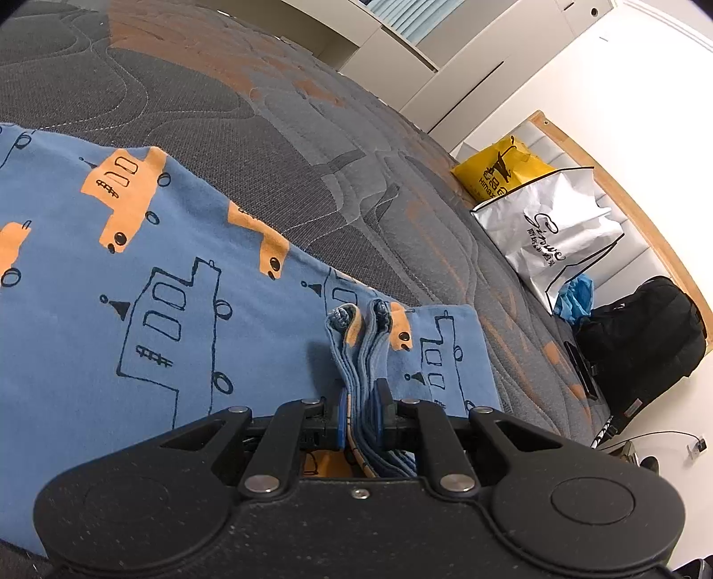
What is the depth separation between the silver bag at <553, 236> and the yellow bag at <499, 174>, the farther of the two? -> 19.0 centimeters
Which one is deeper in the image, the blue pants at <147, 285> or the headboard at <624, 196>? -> the headboard
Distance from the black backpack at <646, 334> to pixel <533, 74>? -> 201.0 centimeters
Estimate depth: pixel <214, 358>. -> 13.2 centimeters
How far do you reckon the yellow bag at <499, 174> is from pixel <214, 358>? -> 97.2 centimeters
